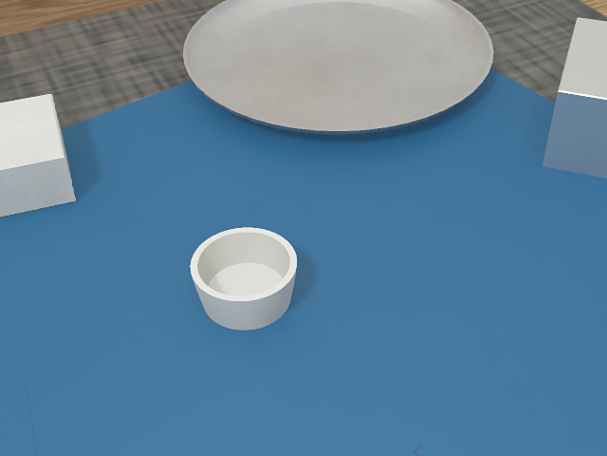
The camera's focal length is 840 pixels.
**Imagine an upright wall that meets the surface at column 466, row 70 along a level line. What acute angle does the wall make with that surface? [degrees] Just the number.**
69

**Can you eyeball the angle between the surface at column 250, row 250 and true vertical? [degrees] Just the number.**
9

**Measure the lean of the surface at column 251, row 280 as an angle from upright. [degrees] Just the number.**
90

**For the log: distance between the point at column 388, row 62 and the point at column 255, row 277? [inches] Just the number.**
6.3

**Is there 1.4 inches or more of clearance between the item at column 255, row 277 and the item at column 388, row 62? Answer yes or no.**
yes

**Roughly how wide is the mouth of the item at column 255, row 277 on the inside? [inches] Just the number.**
1.2

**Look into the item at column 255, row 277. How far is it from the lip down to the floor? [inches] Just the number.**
0.5

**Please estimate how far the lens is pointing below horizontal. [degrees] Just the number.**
41

